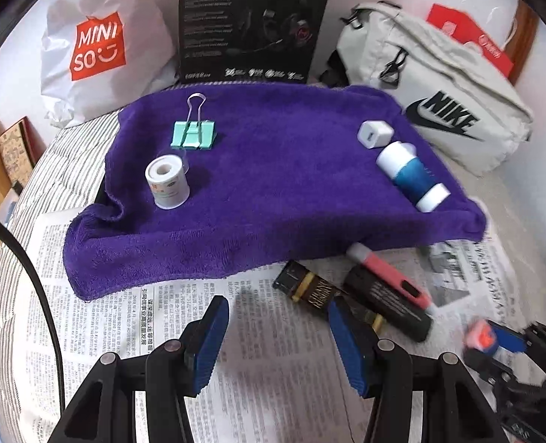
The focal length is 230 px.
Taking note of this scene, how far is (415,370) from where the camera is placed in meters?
0.057

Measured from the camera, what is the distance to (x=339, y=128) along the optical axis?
0.258 metres

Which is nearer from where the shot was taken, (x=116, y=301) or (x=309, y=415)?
(x=309, y=415)

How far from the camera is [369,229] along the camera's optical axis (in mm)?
141

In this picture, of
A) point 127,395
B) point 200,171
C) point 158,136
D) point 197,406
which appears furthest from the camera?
point 158,136

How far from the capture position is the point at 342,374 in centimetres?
11.5

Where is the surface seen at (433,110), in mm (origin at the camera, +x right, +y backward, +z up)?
(232, -250, 171)

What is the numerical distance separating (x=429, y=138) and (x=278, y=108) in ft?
0.796

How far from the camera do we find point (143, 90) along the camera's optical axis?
264 mm

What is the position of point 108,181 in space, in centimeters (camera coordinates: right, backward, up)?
(-12.4, -14.0, 3.3)

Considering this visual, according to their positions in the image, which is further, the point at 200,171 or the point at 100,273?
the point at 200,171

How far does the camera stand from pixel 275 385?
10.9cm

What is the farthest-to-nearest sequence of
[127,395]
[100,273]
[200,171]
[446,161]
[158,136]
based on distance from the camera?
[446,161] > [158,136] > [200,171] > [100,273] > [127,395]

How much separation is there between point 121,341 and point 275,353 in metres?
0.102

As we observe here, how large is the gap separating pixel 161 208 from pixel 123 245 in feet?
0.195

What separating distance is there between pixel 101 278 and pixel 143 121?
0.542ft

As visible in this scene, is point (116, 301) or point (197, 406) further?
point (116, 301)

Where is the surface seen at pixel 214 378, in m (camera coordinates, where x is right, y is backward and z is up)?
(-0.035, -0.108, -0.090)

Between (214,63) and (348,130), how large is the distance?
22.9 cm

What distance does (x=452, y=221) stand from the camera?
15.7cm

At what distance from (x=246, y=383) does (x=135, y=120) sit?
0.818ft

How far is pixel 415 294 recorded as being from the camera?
0.447 ft

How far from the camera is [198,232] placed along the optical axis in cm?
12.1
